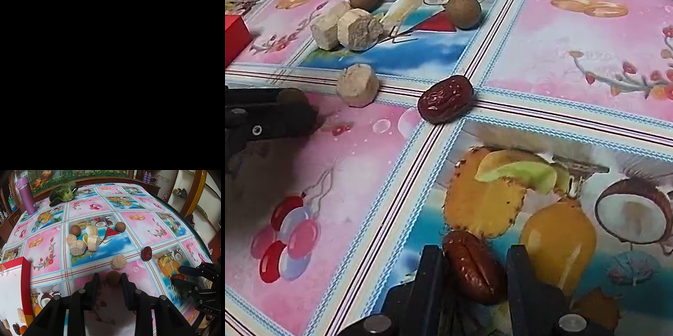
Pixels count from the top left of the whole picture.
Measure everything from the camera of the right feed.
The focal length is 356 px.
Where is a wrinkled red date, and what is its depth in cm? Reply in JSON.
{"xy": [475, 275], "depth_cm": 11.6}
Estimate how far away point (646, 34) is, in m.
0.20
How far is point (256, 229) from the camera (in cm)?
15.3
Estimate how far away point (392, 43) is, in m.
0.23
